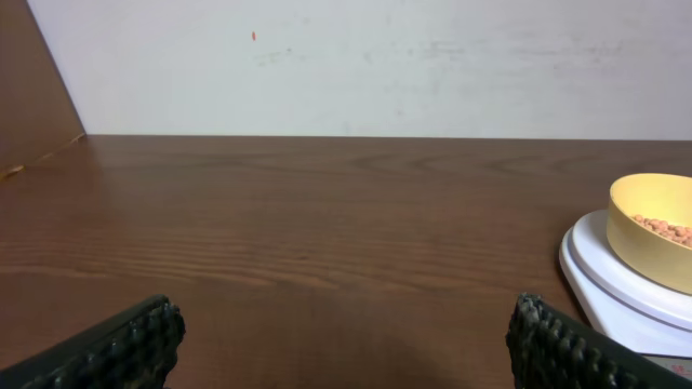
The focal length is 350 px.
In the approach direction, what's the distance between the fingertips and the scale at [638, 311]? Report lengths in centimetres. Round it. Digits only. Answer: 13
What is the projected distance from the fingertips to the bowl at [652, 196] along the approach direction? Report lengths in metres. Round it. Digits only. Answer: 0.21
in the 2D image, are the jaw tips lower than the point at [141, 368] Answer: no
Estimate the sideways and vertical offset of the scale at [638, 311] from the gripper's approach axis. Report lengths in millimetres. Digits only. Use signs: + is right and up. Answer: (+218, -121)
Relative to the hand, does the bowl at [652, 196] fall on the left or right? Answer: right
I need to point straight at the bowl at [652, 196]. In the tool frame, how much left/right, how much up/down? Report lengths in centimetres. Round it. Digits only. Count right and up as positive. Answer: (+28, -7)
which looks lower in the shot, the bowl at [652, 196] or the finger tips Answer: the finger tips
